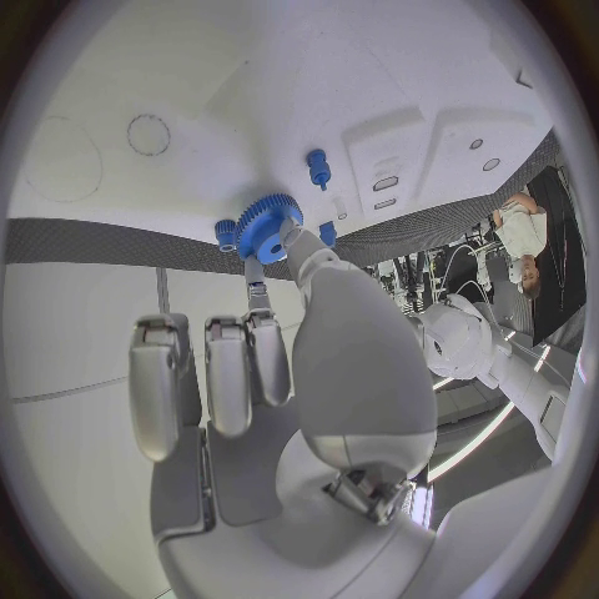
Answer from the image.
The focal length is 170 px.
Input: The point at 197,174 is how far from the point at 152,285 in cm? Digits only.
Output: 86.3
Input: Given 30 cm, is the point at 176,240 nearer the camera than that?
Output: yes
Input: Depth estimate for the point at 370,255, please. Give it in cm. Digits only.
Output: 43.0
Input: Between the point at 231,258 and the point at 152,285, how much farther out is the latter in cm? Digits only.
Output: 40.0
Input: how far between the point at 176,240 and the point at 231,258
Give it in cm. Digits only.
Output: 11.1
Input: Length of the straight line joining the point at 224,144 and the point at 370,255 in cm? Digits only.
Output: 43.3
Input: Please report the distance between the lens and the point at 224,144. Give it in cm. Digits only.
Output: 7.5
